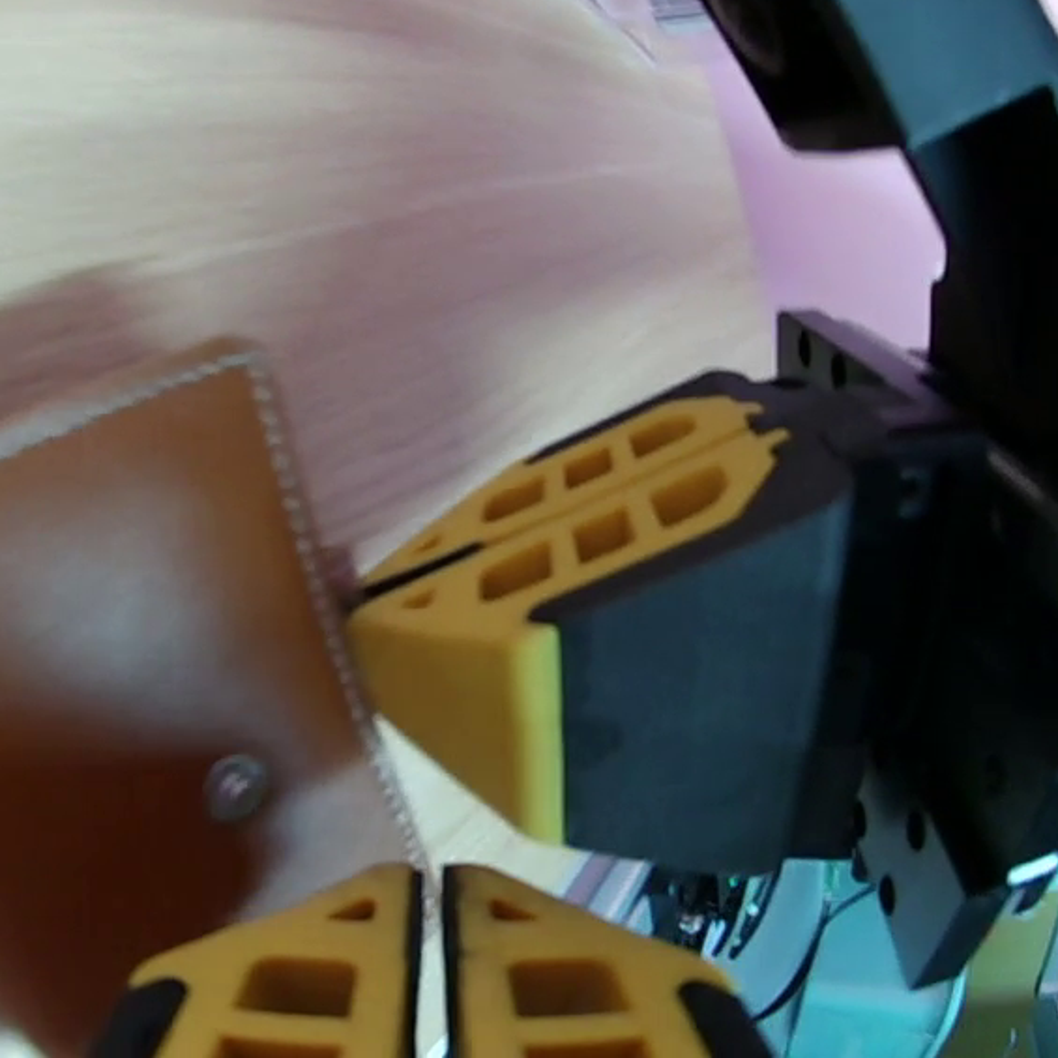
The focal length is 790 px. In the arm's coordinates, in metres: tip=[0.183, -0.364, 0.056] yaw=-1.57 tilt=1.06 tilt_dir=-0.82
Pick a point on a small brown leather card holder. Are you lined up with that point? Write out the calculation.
Small brown leather card holder: pixel (55, 648)
Spot straight below the gripper: (304, 855)
Gap right in the image ≈ -0.038 m
Gap up in the image ≈ 0.030 m
Image right, in the arm's axes = (cos(yaw), sin(yaw)) = (cos(-1.57), sin(-1.57)) = (0.001, -1.000)
Image up, in the arm's axes = (-sin(yaw), cos(yaw)) = (1.000, 0.001)
Move = gap right * image right + gap up * image up = -0.038 * (0.001, -1.000) + 0.030 * (1.000, 0.001) = (0.030, 0.038) m
New position = tip + move = (0.183, -0.364) + (0.030, 0.038) = (0.213, -0.326) m
Distance to move = sqrt(0.030^2 + 0.038^2) = 0.048 m
Lined up (within 0.02 m)? 0.048 >= 0.02, so no
